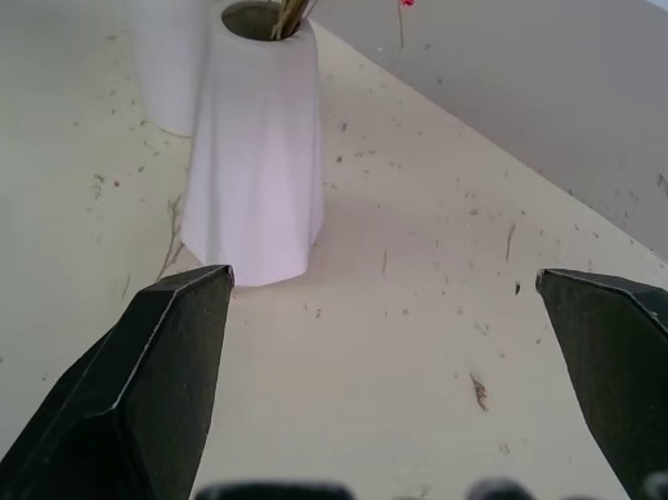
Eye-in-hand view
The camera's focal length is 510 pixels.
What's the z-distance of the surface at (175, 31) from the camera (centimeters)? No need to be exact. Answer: roughly 29cm
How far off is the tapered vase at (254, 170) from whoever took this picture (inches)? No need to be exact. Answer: roughly 9in
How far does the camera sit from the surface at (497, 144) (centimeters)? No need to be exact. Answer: roughly 40cm
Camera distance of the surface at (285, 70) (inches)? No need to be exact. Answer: roughly 8in
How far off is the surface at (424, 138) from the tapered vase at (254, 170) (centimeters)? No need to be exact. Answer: roughly 20cm
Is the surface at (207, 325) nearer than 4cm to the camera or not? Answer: no
